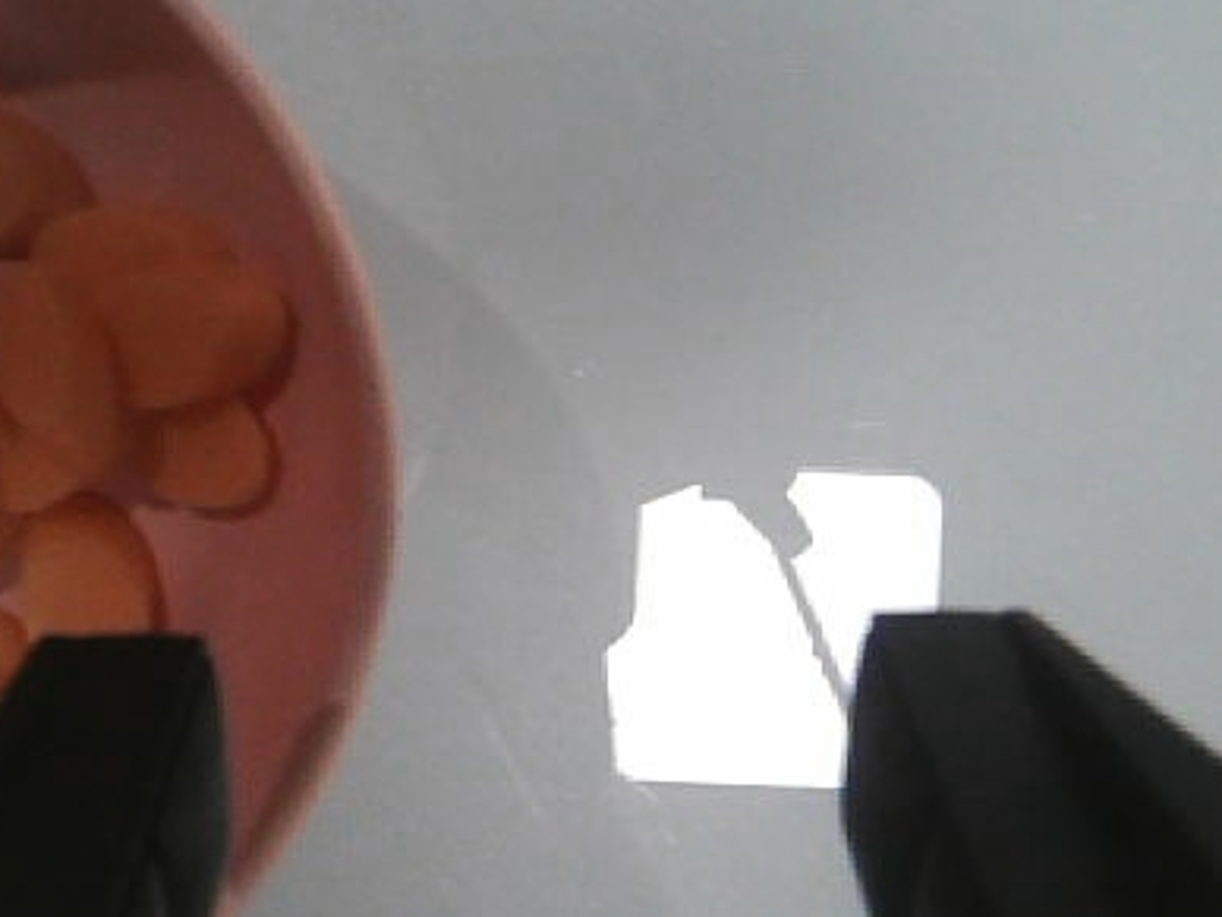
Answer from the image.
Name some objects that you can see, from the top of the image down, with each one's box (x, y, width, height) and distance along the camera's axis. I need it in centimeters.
- orange carrot slice: [31, 205, 202, 79]; 19.2 cm
- orange carrot slice: [94, 265, 196, 145]; 18.7 cm
- orange carrot slice: [148, 400, 126, 110]; 19.2 cm
- orange carrot slice: [19, 495, 142, 142]; 19.8 cm

